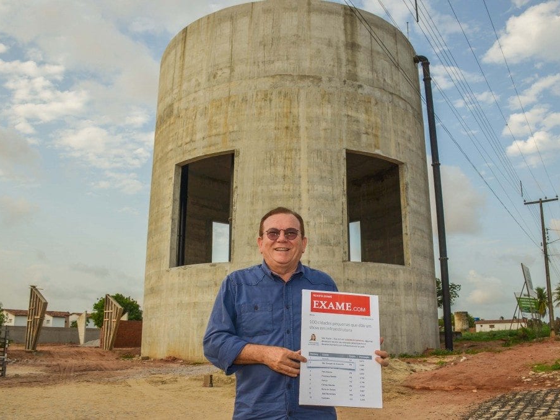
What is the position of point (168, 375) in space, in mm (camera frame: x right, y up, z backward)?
(-2834, -4223, -13454)

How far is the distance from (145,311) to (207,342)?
1657 cm

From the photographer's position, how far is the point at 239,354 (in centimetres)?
292

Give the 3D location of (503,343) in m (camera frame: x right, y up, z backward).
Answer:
(8.62, -5.15, -20.27)

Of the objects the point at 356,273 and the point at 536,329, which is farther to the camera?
the point at 536,329

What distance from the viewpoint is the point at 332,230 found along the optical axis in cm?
1627

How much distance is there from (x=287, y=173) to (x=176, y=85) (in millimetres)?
6006

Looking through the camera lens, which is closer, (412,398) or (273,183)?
(412,398)

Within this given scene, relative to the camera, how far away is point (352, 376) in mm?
2917

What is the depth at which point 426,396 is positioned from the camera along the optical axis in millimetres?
10492

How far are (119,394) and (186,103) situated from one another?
35.7ft

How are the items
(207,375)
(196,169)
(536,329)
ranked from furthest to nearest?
(196,169)
(536,329)
(207,375)

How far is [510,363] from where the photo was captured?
41.4ft

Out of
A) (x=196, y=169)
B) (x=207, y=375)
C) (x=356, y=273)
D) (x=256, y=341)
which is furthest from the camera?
(x=196, y=169)

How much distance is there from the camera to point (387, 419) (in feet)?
27.3

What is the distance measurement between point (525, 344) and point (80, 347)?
2359 cm

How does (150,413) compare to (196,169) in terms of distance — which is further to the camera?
(196,169)

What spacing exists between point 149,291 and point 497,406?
1294cm

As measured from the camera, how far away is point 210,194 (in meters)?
25.3

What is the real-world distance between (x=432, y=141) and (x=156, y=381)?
1491 cm

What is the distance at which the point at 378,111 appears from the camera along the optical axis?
18020mm

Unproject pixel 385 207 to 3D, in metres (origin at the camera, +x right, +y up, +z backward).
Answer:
(4.66, 0.12, -23.32)

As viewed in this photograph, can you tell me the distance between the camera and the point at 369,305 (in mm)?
3054
